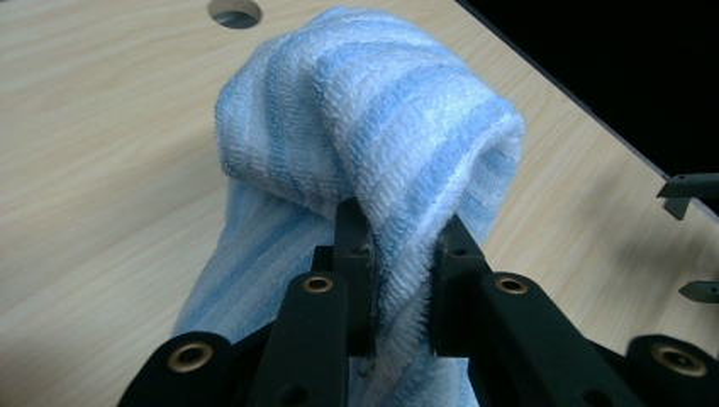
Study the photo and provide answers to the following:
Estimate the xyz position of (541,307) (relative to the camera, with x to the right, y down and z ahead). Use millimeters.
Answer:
(32, 19, 65)

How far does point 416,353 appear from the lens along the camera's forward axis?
0.273ft

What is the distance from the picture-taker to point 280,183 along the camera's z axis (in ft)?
0.365

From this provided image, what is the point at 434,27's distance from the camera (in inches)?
16.69

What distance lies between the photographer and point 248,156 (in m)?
0.113

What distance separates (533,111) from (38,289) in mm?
445

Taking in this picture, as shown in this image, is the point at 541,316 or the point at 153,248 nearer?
the point at 541,316

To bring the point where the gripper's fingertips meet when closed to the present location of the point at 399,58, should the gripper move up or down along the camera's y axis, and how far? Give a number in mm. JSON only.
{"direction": "up", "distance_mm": 46}

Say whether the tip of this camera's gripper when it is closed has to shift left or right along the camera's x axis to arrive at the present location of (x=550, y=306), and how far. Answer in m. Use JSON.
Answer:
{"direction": "right", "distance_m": 0.025}

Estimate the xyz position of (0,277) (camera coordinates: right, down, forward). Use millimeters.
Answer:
(-205, 42, 210)

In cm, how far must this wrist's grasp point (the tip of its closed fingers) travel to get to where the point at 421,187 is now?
3.1

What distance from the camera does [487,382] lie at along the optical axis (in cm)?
6.9

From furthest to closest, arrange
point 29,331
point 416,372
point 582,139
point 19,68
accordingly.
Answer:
1. point 582,139
2. point 19,68
3. point 29,331
4. point 416,372

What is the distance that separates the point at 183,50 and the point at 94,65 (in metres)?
0.068

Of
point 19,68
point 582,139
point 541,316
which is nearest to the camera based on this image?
point 541,316

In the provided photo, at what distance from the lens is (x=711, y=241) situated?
37.1 cm

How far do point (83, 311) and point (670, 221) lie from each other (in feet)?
1.652

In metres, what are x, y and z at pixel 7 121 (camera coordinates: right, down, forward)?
(-0.240, -0.056, 0.250)

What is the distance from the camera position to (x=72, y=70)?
27.9cm

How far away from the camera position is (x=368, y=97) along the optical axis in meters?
0.090

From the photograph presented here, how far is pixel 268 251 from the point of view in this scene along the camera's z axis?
127 mm

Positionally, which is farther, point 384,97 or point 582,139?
point 582,139

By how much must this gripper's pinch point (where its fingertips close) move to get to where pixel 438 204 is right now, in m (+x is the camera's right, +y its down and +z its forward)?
(0.008, -0.007, -0.029)

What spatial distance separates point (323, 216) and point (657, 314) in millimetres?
343

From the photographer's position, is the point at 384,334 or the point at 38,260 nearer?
the point at 384,334

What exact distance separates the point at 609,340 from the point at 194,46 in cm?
42.3

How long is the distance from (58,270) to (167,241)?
6.0cm
